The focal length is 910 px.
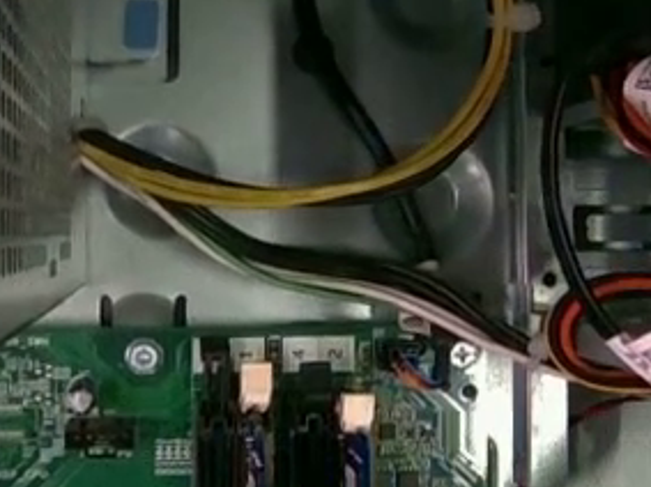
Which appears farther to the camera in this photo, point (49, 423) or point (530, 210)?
point (530, 210)

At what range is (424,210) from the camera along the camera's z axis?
0.747 ft

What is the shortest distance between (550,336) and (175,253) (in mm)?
86

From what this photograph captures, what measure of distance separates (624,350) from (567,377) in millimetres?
53

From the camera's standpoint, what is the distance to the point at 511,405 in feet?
0.757

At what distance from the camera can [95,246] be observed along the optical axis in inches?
8.35

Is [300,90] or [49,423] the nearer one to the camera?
[49,423]

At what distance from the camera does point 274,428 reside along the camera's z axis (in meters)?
0.200

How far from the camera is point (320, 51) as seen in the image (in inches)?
8.70

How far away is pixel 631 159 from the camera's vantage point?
232 mm

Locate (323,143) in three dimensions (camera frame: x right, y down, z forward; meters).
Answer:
(-0.001, -0.024, 0.222)

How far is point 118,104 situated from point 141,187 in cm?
3.5

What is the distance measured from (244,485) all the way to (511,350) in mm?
66

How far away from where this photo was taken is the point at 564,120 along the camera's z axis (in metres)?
0.222

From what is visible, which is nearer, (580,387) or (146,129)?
(146,129)

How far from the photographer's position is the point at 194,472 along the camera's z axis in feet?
0.673

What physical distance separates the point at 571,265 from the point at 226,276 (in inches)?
3.35

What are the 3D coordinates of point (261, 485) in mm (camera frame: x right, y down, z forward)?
(-15, 54, 204)

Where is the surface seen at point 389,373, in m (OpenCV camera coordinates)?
(0.014, 0.030, 0.213)

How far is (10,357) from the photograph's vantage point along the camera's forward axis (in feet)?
0.654

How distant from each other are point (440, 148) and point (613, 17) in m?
0.052
